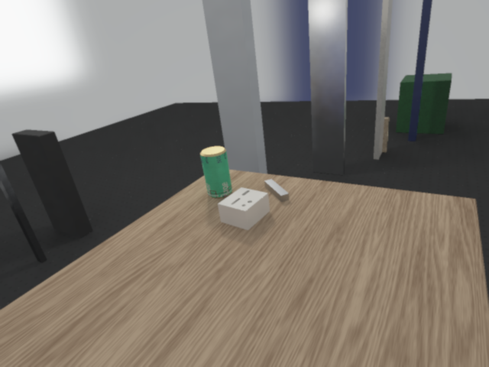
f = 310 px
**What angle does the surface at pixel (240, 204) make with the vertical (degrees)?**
88°

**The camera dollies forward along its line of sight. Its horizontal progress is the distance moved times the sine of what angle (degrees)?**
65°

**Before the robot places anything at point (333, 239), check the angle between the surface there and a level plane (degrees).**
0°

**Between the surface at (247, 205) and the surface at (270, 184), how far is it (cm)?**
16.3 centimeters

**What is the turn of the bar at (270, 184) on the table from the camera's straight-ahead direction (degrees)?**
17°

